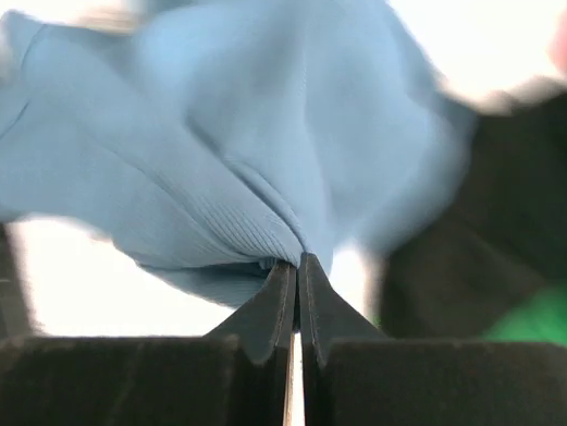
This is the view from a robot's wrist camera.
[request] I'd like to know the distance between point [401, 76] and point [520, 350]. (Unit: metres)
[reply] 0.227 metres.
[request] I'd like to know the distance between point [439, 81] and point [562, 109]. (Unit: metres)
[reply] 0.088 metres.
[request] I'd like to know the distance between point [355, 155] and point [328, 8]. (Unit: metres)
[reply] 0.076 metres.
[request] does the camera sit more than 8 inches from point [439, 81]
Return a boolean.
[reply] True
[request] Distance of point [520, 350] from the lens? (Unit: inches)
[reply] 1.3 inches.
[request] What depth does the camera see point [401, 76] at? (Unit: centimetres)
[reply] 23.7 centimetres.
